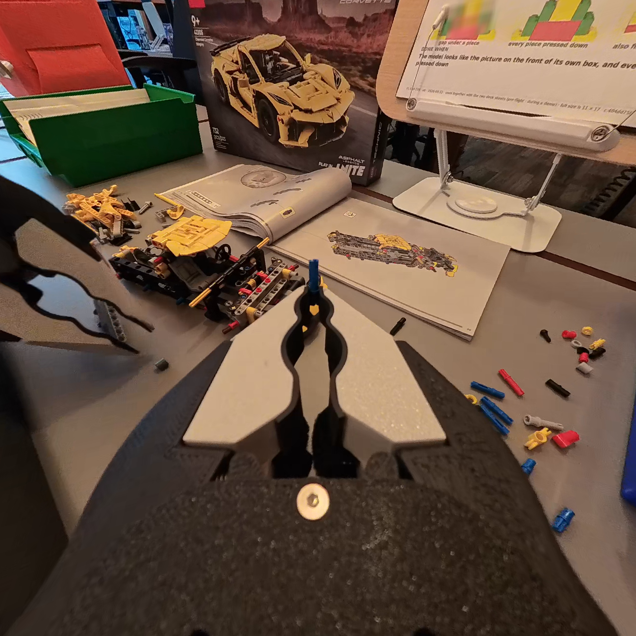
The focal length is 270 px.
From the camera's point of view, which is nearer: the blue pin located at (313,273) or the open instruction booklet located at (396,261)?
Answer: The blue pin
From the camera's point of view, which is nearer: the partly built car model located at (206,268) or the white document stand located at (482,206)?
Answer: The partly built car model
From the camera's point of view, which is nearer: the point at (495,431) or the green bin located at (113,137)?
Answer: The point at (495,431)
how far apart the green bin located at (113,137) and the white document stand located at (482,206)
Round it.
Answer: About 64 centimeters
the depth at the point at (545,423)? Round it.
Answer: About 20 centimeters
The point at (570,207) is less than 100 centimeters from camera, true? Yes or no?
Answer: No
